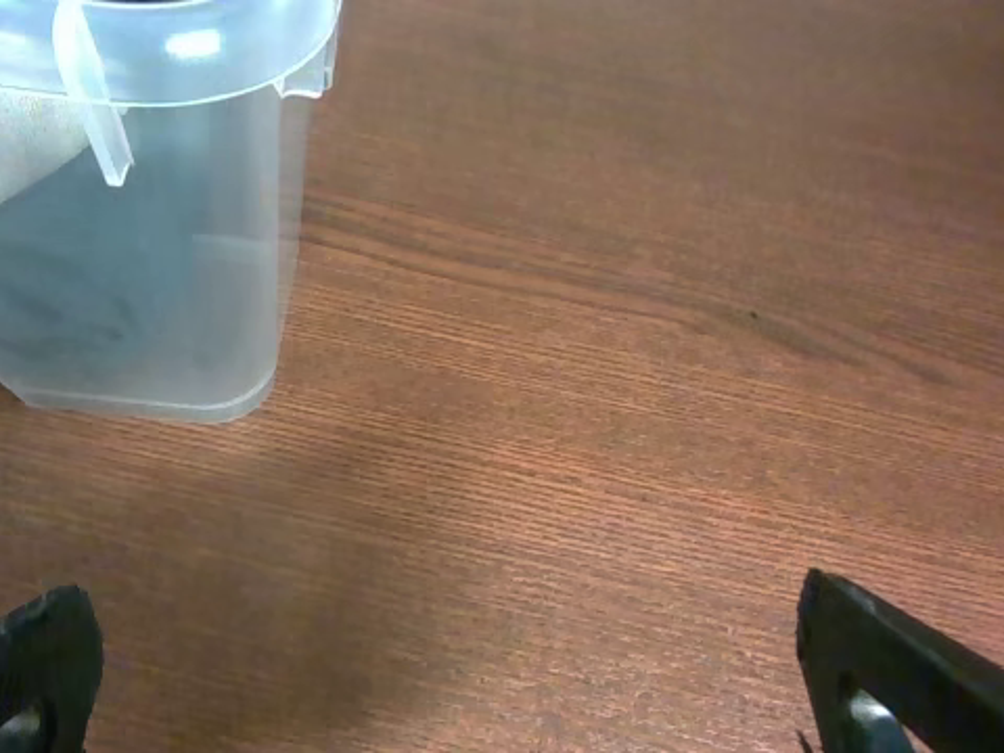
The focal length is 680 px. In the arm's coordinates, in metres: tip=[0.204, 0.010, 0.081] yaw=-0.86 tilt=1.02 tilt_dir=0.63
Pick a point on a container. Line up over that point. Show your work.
Container: at (34, 153)
Spot straight below the gripper: (371, 711)
Error right in the image ≈ -0.067 m
Error up in the image ≈ 0.068 m
Image right, in the arm's axes = (cos(yaw), sin(yaw)) = (cos(-0.86), sin(-0.86)) = (0.652, -0.758)
Image up, in the arm's axes = (-sin(yaw), cos(yaw)) = (0.758, 0.652)
Move = error right · image right + error up · image up = -0.067 · (0.652, -0.758) + 0.068 · (0.758, 0.652) = (0.008, 0.095) m
New position = tip + move = (0.204, 0.010) + (0.008, 0.095) = (0.212, 0.105) m
Length of the move = √(0.008² + 0.095²) = 0.095 m
Lined up before the move (within 0.02 m)? 0.095 ≥ 0.02, so no
